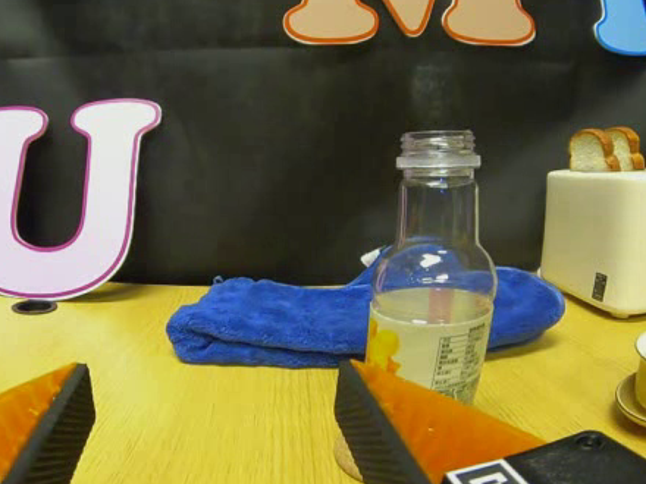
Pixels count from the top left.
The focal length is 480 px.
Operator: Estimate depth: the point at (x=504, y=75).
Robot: 24.9 inches
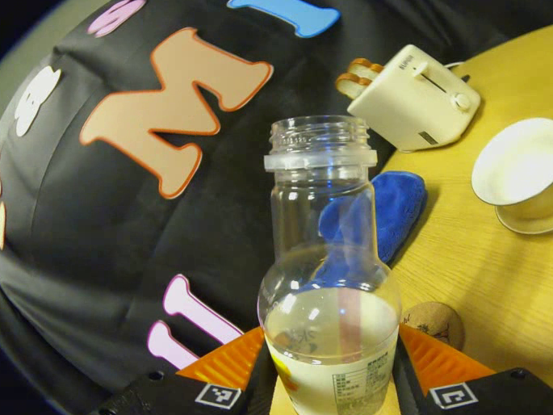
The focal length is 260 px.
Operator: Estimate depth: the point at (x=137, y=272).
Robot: 23.9 inches
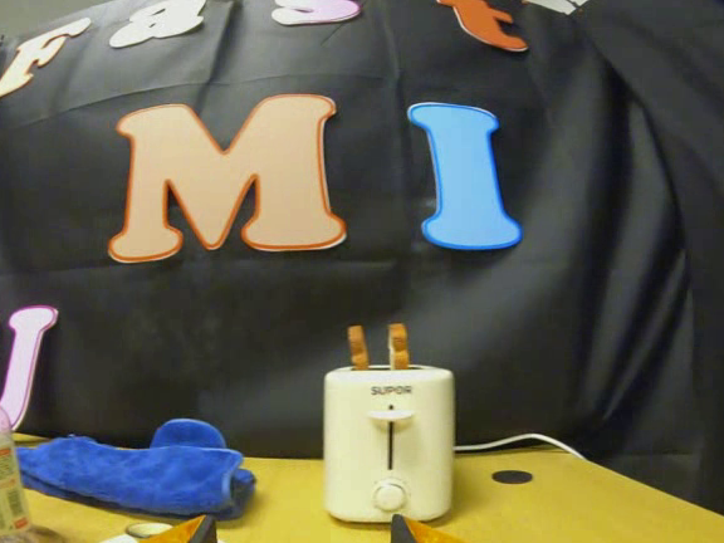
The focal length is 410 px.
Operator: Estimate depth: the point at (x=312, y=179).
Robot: 25.9 inches
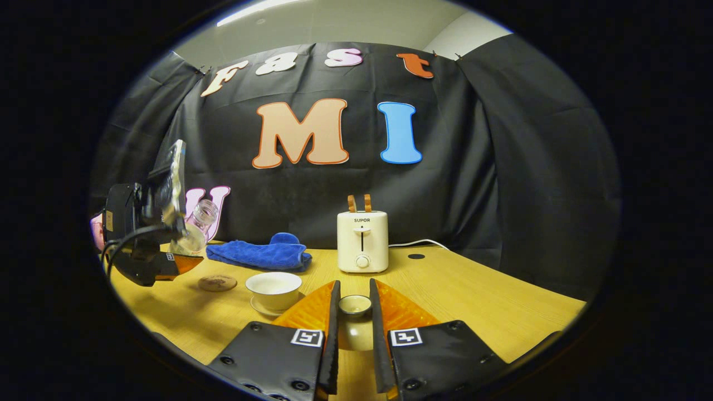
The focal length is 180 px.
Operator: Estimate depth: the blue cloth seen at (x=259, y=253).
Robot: 19.1 inches
